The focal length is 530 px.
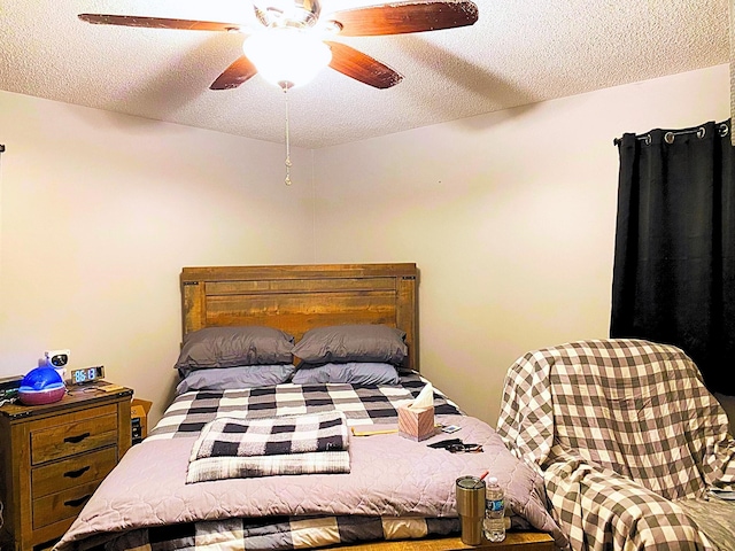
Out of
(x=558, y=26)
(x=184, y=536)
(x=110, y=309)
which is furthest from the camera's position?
(x=110, y=309)

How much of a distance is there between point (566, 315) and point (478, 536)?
173 centimetres

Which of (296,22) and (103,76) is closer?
(296,22)

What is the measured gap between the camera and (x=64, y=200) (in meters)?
3.03

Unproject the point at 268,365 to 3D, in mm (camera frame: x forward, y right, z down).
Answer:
(3223, -599, 544)

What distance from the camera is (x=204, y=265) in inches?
145

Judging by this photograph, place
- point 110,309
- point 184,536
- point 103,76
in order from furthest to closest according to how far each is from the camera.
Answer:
1. point 110,309
2. point 103,76
3. point 184,536

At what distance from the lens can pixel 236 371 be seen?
3.10 metres

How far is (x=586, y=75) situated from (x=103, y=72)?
7.80 ft

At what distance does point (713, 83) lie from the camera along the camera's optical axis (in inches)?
101

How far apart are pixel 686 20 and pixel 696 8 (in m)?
0.10

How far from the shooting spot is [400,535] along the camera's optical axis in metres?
1.71

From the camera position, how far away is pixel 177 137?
3533mm

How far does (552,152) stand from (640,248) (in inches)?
29.5

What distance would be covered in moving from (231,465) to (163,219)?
7.00 feet

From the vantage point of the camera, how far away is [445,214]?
362cm

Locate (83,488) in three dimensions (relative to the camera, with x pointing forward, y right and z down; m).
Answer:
(2.68, -1.43, 1.07)

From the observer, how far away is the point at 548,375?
7.54 ft

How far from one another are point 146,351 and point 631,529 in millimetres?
2838

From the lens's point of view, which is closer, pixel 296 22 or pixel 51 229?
pixel 296 22

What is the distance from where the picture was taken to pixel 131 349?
3322 mm

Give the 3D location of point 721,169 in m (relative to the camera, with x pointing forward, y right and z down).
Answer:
(2.54, 1.69, -0.51)
